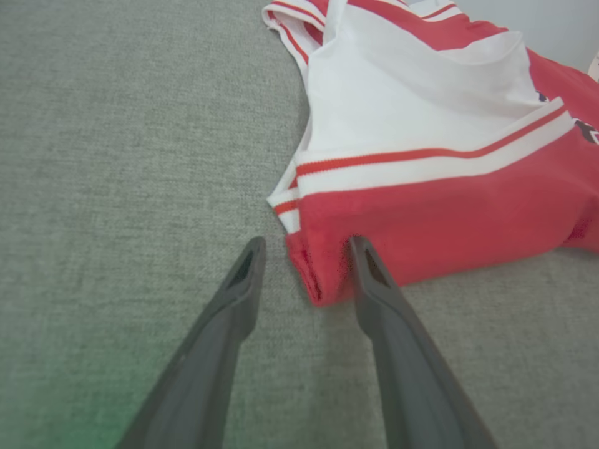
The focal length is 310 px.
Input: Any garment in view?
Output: yes
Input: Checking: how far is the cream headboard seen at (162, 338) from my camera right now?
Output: I can't see the cream headboard here.
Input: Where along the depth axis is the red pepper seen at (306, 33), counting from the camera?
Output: I'd need a view that shows the red pepper, and this one doesn't.
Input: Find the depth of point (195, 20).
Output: 17.8 cm
